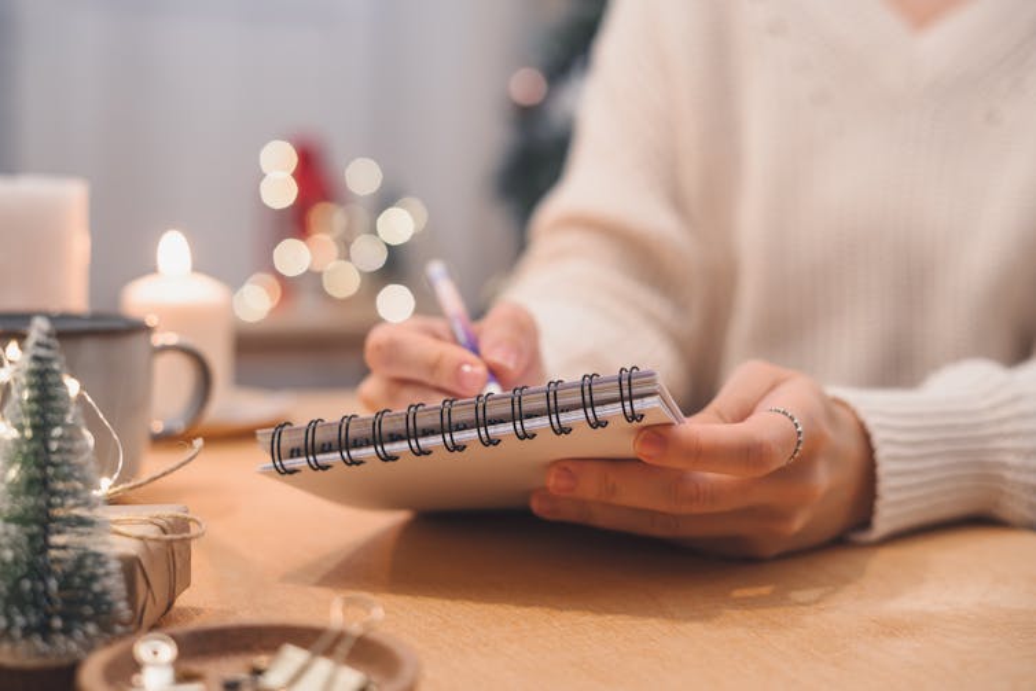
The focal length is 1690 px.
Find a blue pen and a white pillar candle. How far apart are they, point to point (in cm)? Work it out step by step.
Blue pen: at (455, 313), depth ≈ 81.1 cm
White pillar candle: at (186, 320), depth ≈ 95.8 cm
Difference in the image plane ≈ 15.8 cm
Depth difference = 95.8 - 81.1 = 14.7 cm
Total distance = sqrt(difference in the image plane^2 + depth difference^2) = sqrt(15.8^2 + 14.7^2) = 21.6 cm
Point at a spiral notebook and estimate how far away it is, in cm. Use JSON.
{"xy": [466, 445], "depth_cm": 61.9}
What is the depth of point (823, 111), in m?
1.066
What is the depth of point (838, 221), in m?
1.060
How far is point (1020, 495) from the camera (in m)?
0.782
